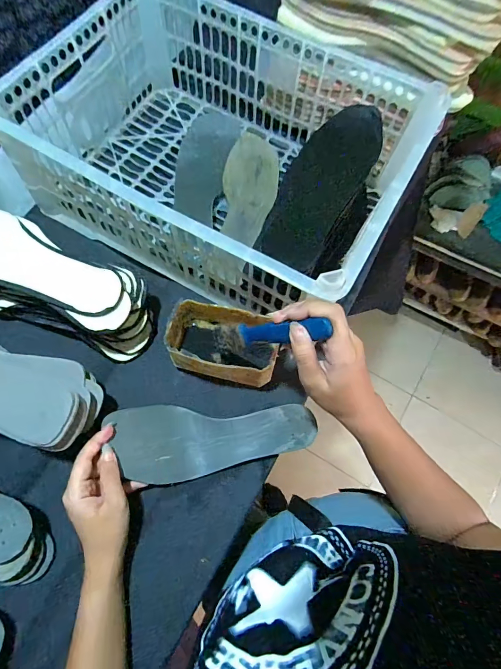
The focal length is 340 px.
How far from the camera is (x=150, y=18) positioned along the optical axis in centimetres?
53.1

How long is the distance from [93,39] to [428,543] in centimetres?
67.9

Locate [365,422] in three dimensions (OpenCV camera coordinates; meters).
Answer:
(0.104, 0.082, 0.308)

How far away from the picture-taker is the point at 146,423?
14.82 inches

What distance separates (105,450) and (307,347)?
0.742ft

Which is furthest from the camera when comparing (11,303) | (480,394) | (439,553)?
(480,394)

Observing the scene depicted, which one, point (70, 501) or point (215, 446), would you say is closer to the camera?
point (70, 501)

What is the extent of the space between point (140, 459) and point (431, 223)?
0.855 m

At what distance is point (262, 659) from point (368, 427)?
0.635 ft

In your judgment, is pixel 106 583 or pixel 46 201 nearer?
pixel 106 583

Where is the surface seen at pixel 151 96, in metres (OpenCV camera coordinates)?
(-0.162, -0.379, 0.605)

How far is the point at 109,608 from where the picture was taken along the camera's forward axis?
11.27 inches

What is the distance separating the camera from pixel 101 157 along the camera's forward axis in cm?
54.8

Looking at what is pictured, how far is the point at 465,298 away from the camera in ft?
3.411

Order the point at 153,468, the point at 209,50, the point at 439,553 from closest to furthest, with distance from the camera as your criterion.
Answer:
1. the point at 439,553
2. the point at 153,468
3. the point at 209,50

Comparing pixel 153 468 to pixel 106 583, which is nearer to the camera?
pixel 106 583

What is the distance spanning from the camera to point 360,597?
8.29 inches

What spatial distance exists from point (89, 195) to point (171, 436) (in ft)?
1.005

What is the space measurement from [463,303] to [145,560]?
1.095 m

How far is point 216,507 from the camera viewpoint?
36.8 centimetres

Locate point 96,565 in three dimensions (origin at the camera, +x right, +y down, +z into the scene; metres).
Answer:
(-0.142, 0.214, 0.293)

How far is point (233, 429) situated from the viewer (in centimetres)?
39.1

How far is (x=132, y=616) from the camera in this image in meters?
0.318
